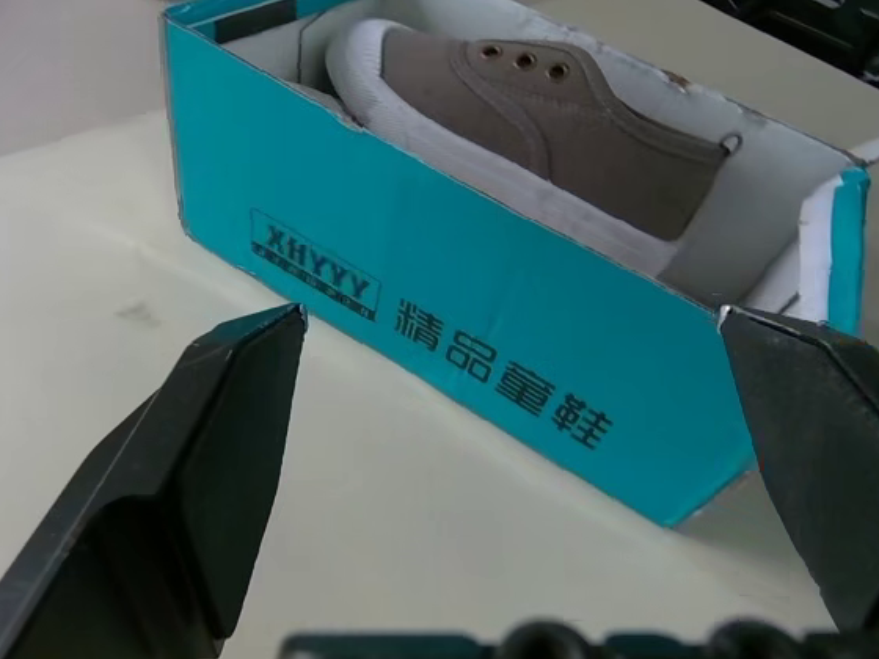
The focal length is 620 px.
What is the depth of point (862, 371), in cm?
7.1
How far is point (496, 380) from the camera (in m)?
0.194
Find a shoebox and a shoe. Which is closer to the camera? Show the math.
Shoebox: at (594, 358), depth ≈ 16.9 cm
Shoe: at (523, 121), depth ≈ 20.8 cm
Depths: 16.9 < 20.8
Answer: shoebox
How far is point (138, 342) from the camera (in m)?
0.199
